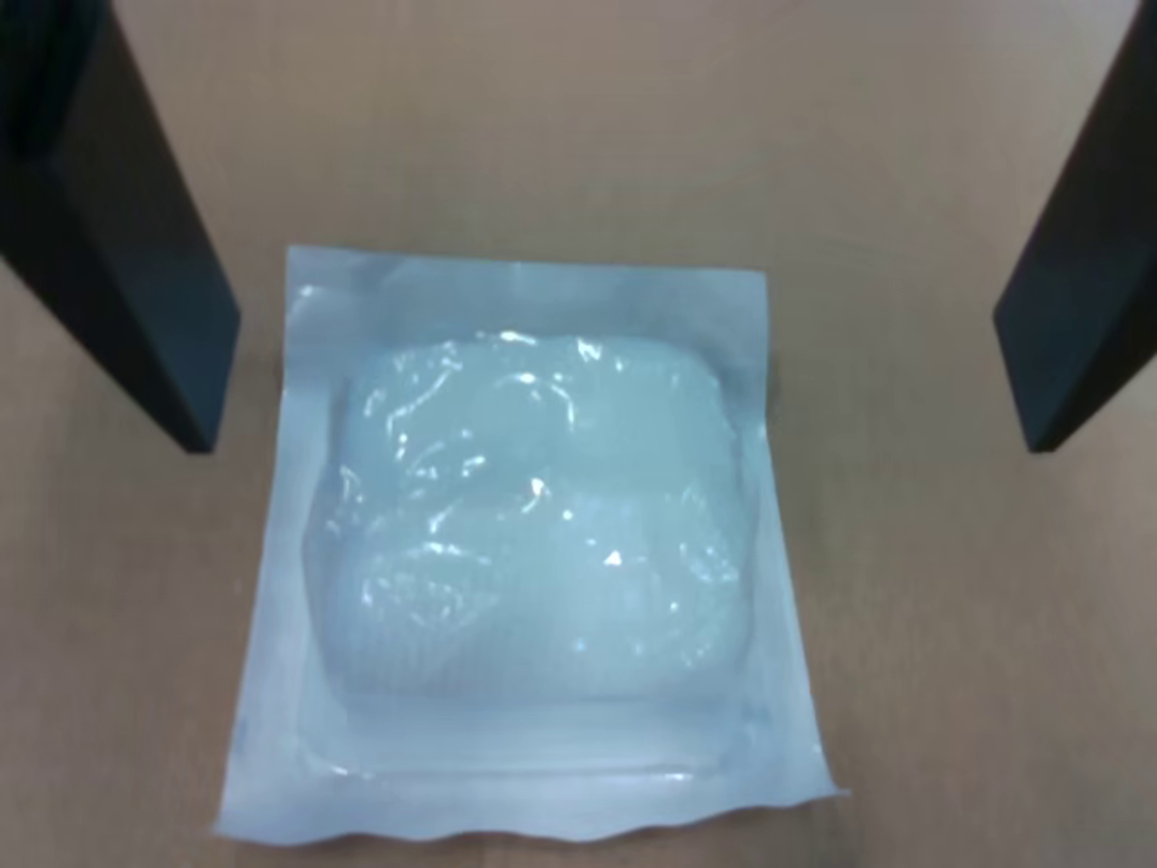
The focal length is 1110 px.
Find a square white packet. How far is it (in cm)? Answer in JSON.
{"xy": [528, 628], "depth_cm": 12.0}
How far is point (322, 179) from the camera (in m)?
0.189
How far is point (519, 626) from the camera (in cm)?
12.0
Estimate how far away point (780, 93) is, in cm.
21.4
